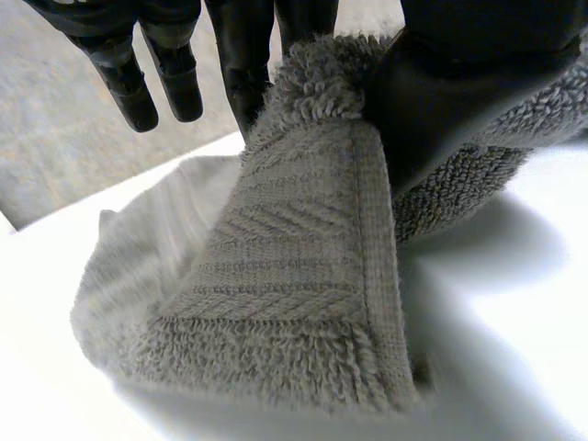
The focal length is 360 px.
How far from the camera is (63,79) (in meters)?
0.592

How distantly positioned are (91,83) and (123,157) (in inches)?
5.18

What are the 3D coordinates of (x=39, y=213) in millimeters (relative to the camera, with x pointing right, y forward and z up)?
(-470, 656, 18)

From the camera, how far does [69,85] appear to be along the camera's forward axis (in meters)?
0.597

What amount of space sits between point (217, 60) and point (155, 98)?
129 millimetres

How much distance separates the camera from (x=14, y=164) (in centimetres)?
62.0

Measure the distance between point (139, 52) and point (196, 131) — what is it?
0.156 metres

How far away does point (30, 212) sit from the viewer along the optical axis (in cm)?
65.2

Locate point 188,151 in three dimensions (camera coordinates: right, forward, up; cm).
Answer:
(-20.0, 67.9, 13.7)

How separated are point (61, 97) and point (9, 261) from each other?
0.294 metres

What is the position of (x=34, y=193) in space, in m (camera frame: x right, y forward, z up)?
(-0.469, 0.644, 0.054)

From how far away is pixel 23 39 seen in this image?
561mm

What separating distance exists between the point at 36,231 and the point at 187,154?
274 mm

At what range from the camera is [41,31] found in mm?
563

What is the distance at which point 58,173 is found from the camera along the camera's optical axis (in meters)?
0.642

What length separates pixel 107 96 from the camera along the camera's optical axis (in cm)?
61.6

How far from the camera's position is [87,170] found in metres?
0.651
